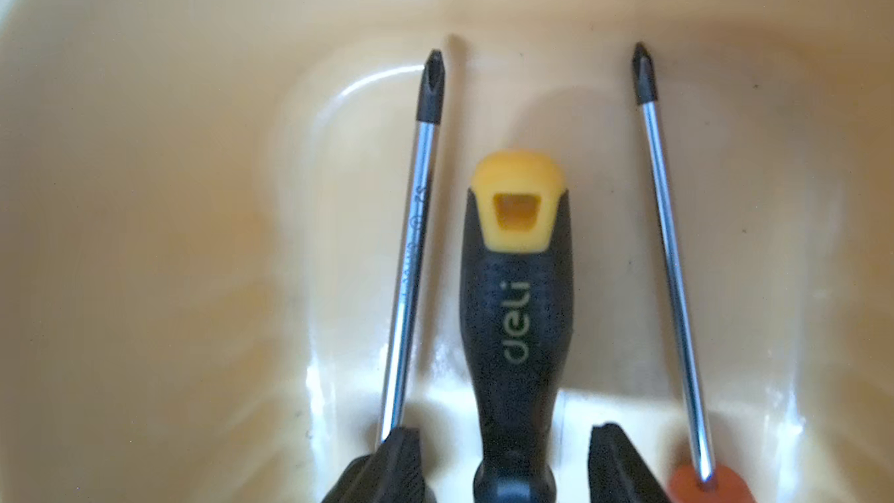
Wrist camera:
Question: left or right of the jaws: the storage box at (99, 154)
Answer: left

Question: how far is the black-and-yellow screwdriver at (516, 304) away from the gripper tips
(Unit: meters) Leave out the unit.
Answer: 0.033

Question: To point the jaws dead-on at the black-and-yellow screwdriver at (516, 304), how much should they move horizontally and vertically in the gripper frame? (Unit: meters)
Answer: 0.001 to the right, 0.032 up

